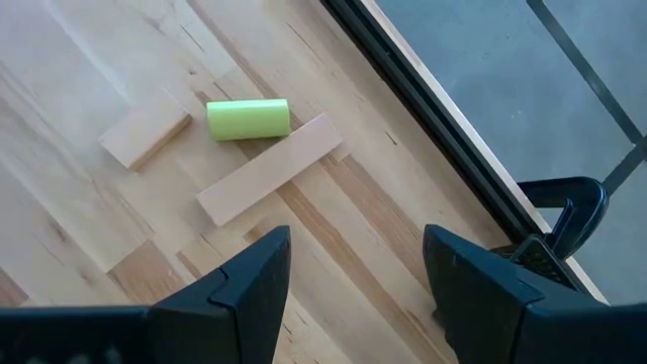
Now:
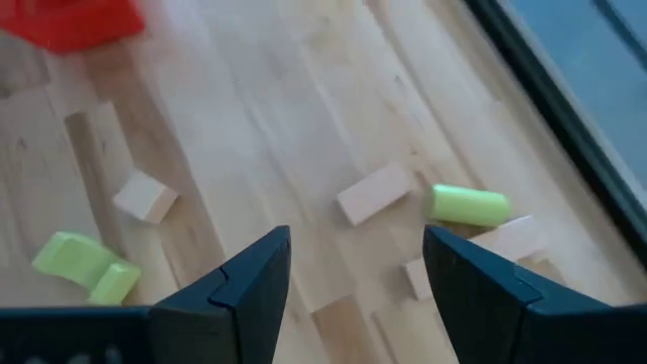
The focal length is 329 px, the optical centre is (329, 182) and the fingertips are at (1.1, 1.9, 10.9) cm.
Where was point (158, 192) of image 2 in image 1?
out of view
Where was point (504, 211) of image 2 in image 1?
[287, 115]
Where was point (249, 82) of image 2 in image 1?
out of view
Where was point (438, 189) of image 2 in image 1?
[210, 108]
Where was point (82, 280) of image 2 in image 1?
out of view
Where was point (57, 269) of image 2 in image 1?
out of view
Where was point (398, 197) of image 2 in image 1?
[175, 126]
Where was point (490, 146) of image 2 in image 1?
[276, 49]
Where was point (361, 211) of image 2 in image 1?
[134, 150]
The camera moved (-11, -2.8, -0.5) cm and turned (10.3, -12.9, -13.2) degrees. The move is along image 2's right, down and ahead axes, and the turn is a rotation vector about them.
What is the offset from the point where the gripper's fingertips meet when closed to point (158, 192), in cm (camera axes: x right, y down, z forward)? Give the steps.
Same point in image 1: out of view, so can't triangulate
Depth by eye ≈ 25.3 cm
Right of the camera ≈ -13.3 cm
Down from the camera ≈ 0.8 cm
From the fingertips = (right, down, depth) - fingertips = (-13.3, 0.8, 25.3) - (1.1, 1.9, 10.9) = (-14.4, -1.1, 14.4) cm
Between the fingers? no
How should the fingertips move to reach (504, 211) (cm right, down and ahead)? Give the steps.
Same point in image 1: (287, 115)
Lens distortion: small
Corrected for the turn = (287, 115) rotated by (-10.3, 12.9, 13.2) degrees = (370, 176)
Parallax in x = 370 - 504 = -134 px
Pixels from centre = 370 - 329 = 41 px
Depth = (focal length * move right - pixels from centre * move ahead) / parallax = (329 * (-11) - 41 * (-0.5)) / (-134) = (-3619 - (-20.5)) / (-134) = -3598.5 / (-134) = 26.9 cm
Right of the camera ≈ 14.5 cm
Down from the camera ≈ 2.4 cm
From the fingertips = (right, down, depth) - fingertips = (14.5, 2.4, 26.9) - (1.1, 1.9, 10.9) = (13.4, 0.5, 16.0) cm
Between the fingers? no
